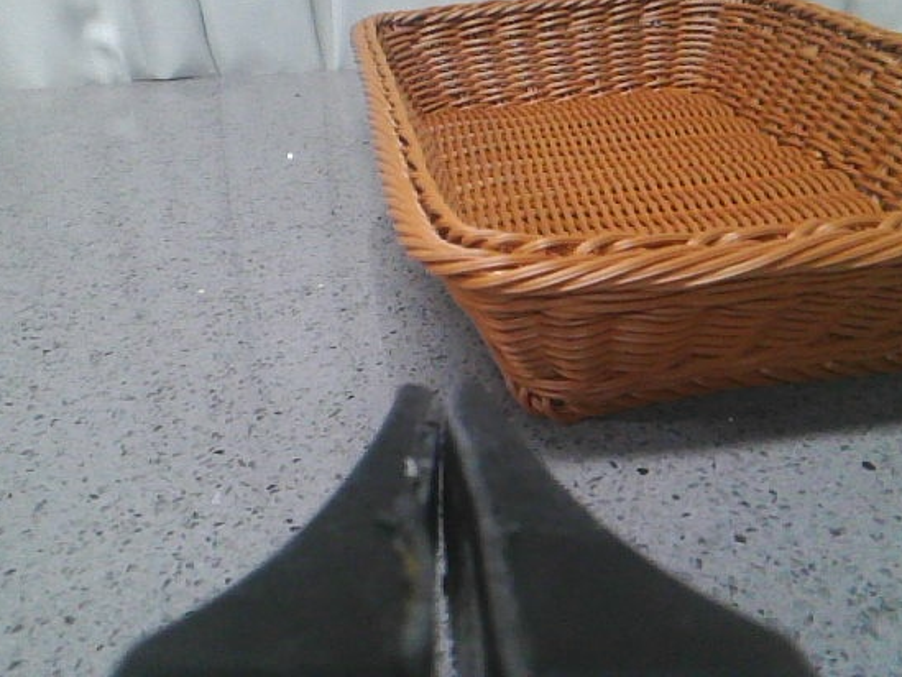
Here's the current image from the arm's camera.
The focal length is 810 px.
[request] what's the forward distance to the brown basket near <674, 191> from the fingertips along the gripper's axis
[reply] 24.3 cm
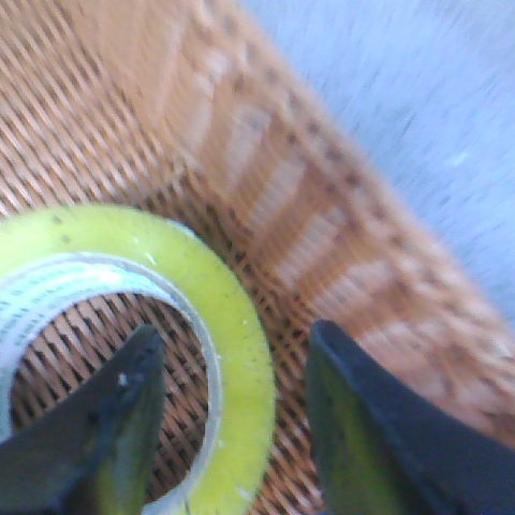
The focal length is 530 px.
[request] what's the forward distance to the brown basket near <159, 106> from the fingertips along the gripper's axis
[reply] 12.4 cm
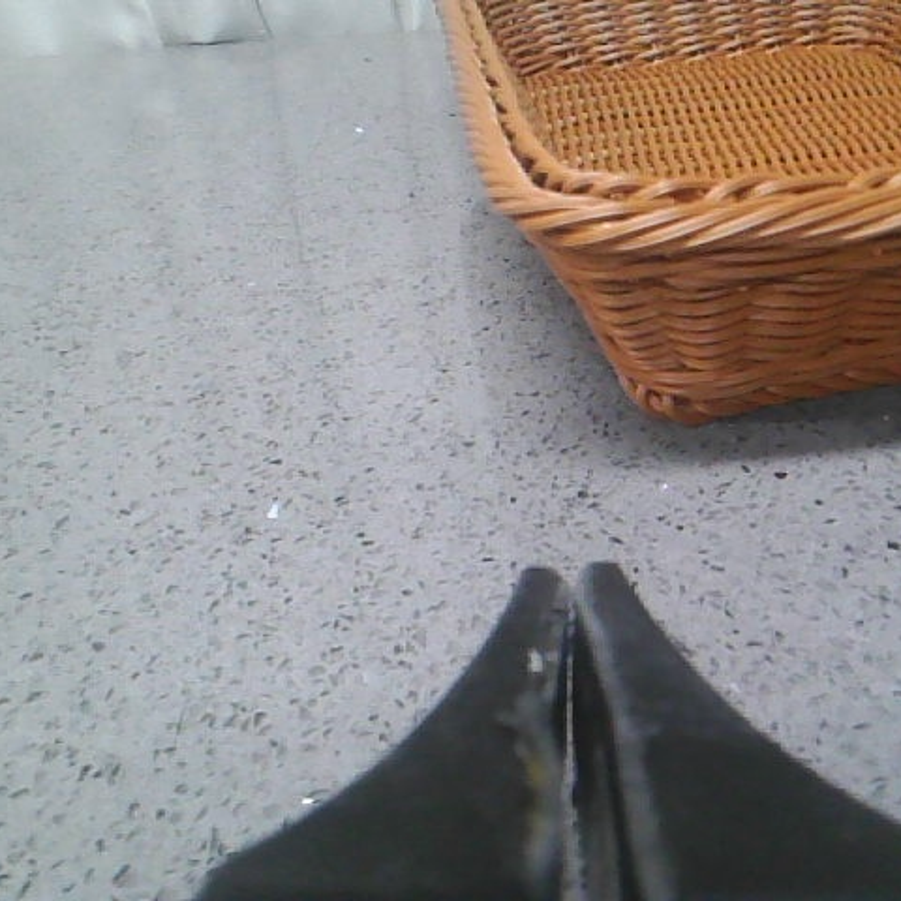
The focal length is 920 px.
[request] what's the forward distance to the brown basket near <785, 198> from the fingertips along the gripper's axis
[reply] 7.1 cm
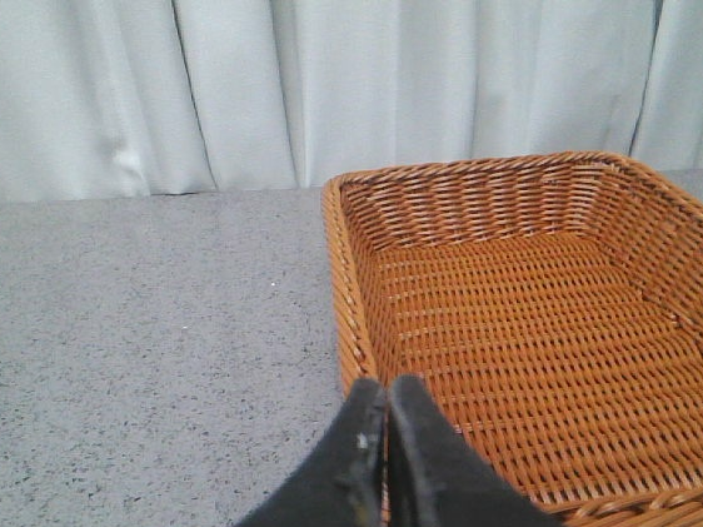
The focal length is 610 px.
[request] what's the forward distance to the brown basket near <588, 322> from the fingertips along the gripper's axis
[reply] 24.6 cm
